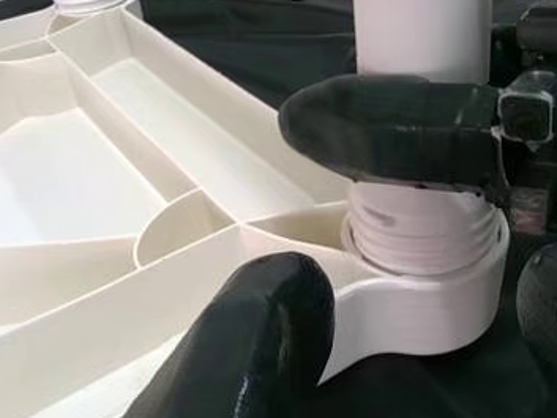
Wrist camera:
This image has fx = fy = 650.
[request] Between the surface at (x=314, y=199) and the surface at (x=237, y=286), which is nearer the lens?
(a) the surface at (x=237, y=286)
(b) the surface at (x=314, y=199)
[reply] a
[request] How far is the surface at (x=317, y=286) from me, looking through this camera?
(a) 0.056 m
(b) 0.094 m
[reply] b
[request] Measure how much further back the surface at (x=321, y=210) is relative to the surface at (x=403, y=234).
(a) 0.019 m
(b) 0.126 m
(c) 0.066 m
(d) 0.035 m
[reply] d
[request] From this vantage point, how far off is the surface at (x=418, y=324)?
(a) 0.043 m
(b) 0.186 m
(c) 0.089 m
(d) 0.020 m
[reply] b
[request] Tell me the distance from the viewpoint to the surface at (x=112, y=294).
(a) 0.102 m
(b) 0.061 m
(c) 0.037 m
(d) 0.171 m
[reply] d
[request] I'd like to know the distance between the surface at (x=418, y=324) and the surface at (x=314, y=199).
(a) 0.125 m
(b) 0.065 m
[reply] b
